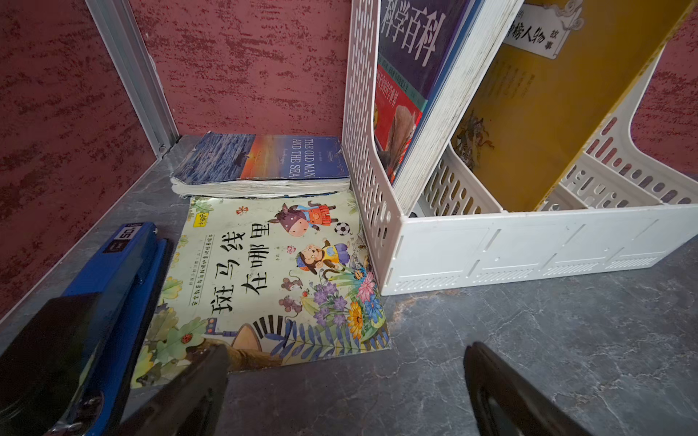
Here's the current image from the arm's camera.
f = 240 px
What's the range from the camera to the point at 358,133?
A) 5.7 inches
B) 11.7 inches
B)
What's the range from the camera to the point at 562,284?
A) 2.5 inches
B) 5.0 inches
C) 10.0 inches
C)
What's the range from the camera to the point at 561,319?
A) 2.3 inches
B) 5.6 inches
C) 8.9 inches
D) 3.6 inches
C)
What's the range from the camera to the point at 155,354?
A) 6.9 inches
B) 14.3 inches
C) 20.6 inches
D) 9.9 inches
A)
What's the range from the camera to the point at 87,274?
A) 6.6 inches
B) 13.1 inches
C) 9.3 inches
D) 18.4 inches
A)
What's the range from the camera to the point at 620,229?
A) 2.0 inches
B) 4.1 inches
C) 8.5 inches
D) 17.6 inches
C)
